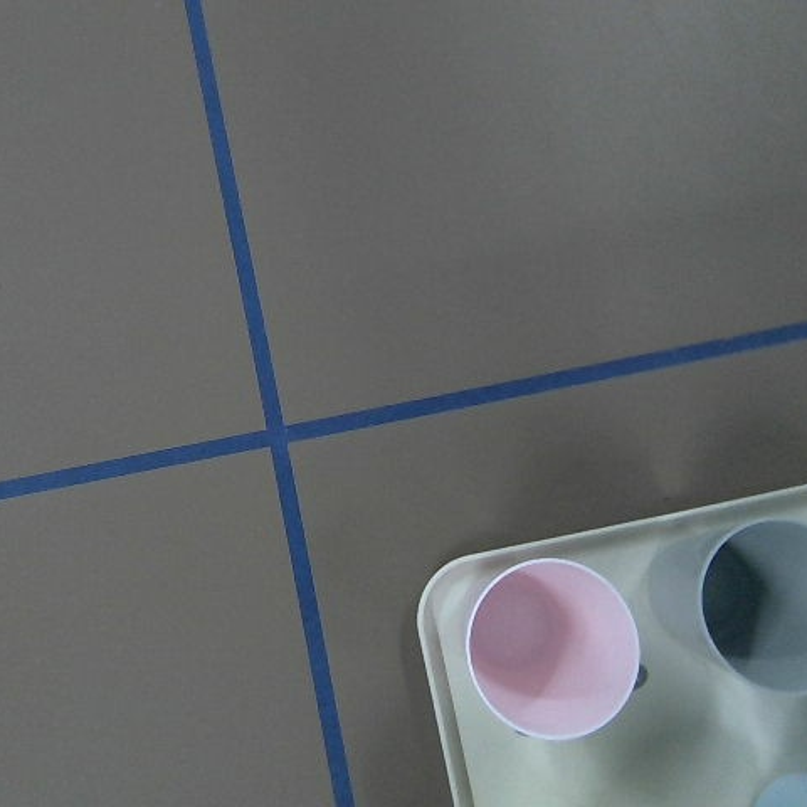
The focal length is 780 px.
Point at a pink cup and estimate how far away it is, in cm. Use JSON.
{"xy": [553, 651], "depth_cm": 41.8}
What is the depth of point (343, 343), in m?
0.454
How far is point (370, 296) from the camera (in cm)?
45.8
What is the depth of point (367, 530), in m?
0.436
